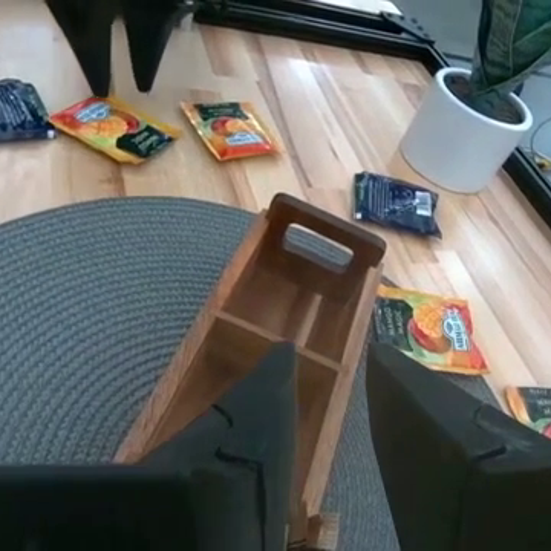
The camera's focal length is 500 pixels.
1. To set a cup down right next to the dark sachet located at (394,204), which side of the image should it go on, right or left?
right
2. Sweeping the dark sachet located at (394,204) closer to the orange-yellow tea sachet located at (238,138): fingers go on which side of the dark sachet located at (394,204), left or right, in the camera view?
right
